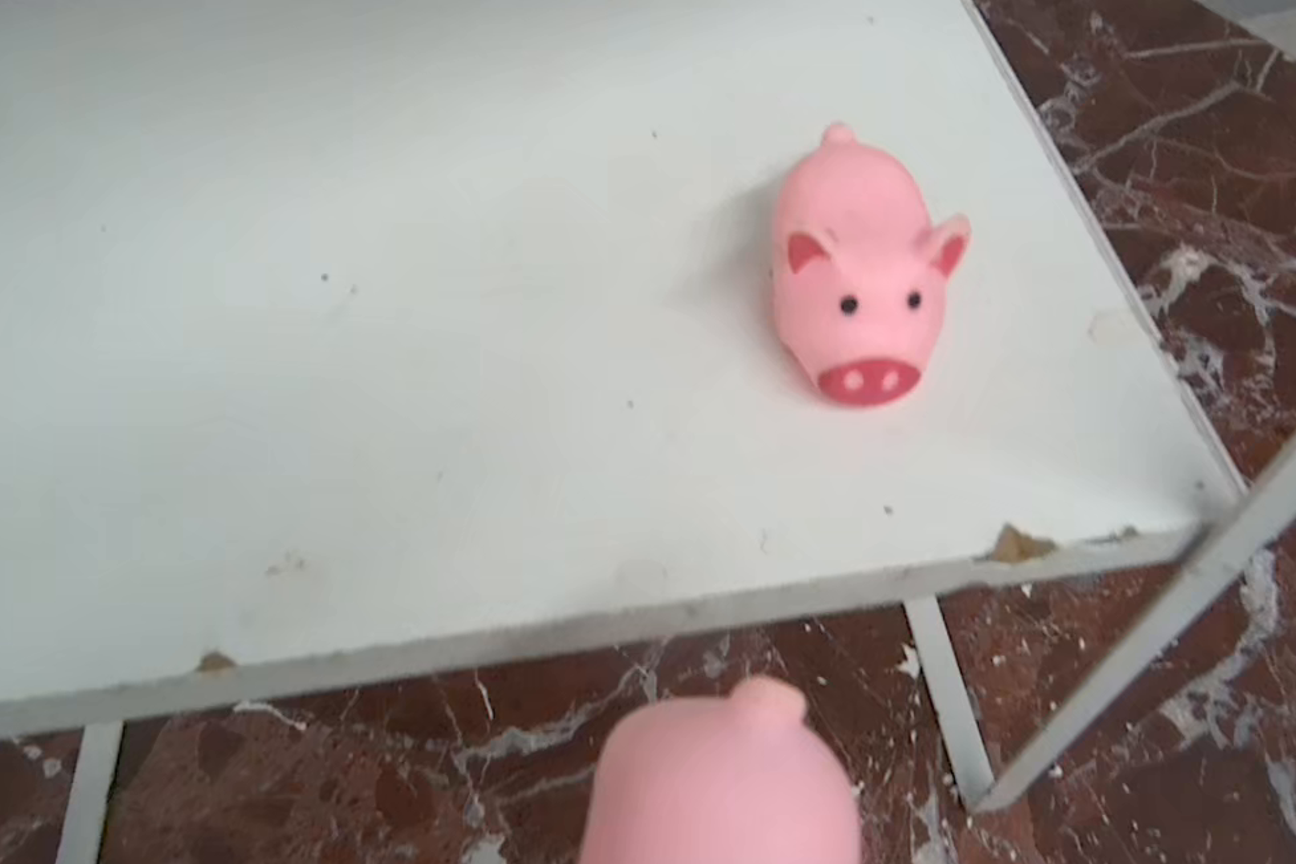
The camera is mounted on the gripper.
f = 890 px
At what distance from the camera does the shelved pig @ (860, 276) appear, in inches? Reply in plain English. The estimated depth of the shelved pig @ (860, 276) from the camera is 6.0 inches.
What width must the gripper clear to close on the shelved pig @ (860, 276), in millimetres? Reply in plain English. The shelved pig @ (860, 276) has a width of 32 millimetres.
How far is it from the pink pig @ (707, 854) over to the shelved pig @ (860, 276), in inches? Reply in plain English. The distance of the pink pig @ (707, 854) from the shelved pig @ (860, 276) is about 3.8 inches.
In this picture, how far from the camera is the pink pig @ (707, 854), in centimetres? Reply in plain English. The estimated depth of the pink pig @ (707, 854) from the camera is 8.3 centimetres.
